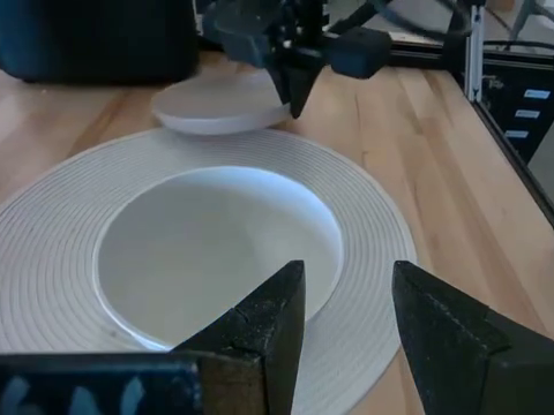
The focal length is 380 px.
distance from camera to the surface at (137, 167):
16.0 inches
sensor-to-surface at (171, 259) distance:
11.0 inches
depth to the bowl near (221, 254):
11.7 inches
depth of the surface at (518, 291):
11.6 inches
